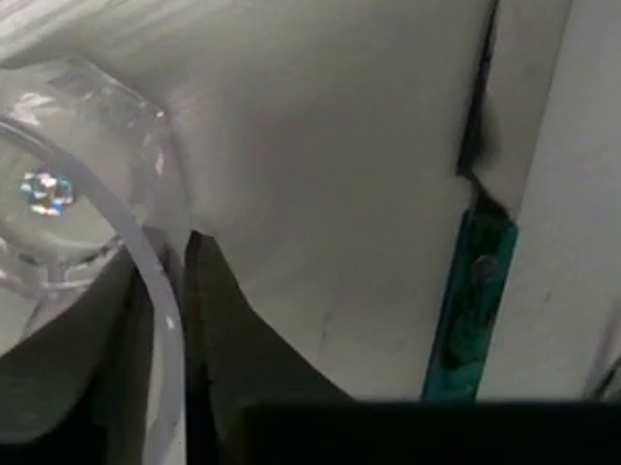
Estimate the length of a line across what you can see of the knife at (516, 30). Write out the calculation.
Real span ≈ 1.8 cm
Edge pixels: (486, 23), (559, 40)
Span in pixels = √((559 - 486)² + (40 - 23)²) = 75 px
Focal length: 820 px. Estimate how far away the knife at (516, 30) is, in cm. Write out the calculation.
Distance from the camera = focal length · real span / span in pixels = 820 · 1.8 / 75 = 19.7 cm
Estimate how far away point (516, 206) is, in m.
0.200
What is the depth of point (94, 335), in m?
0.095
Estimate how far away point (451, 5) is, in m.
0.190
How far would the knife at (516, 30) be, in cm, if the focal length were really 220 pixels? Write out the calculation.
Distance from the camera = focal length · real span / span in pixels = 220 · 1.8 / 75 = 5.3 cm
